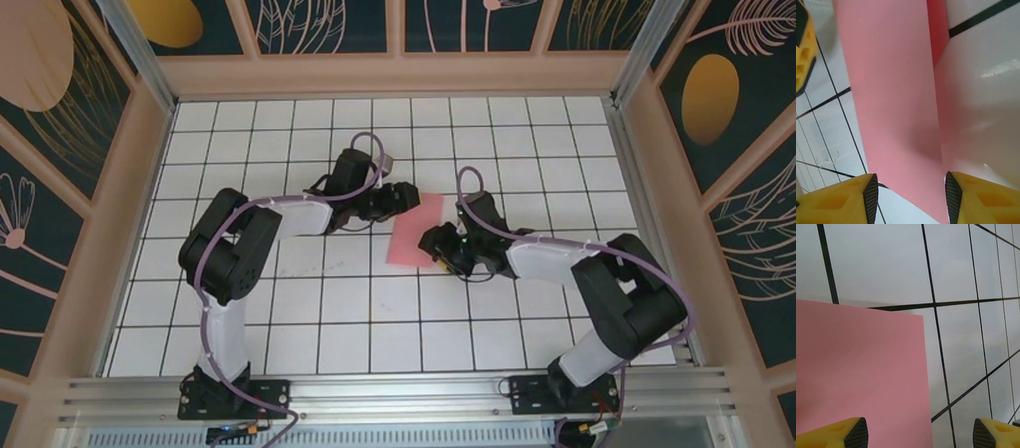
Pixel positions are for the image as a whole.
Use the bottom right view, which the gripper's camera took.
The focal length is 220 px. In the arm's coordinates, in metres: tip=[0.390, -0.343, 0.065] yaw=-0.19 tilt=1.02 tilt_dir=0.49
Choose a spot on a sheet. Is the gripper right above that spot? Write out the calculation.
Sheet: pixel (853, 375)
Going straight down, the gripper lands at: (848, 412)
Gap right in the picture ≈ 0.003 m
Gap up in the picture ≈ 0.023 m
Picture right, in the arm's axes = (cos(yaw), sin(yaw)) = (cos(-0.19), sin(-0.19)) = (0.982, -0.189)
Picture up, in the arm's axes = (-sin(yaw), cos(yaw)) = (0.189, 0.982)
Move = gap right · picture right + gap up · picture up = 0.003 · (0.982, -0.189) + 0.023 · (0.189, 0.982) = (0.007, 0.022) m
New position = tip + move = (0.390, -0.343) + (0.007, 0.022) = (0.397, -0.321) m
Distance to move = √(0.007² + 0.022²) = 0.023 m
Lined up (within 0.02 m)? 0.023 ≥ 0.02, so no
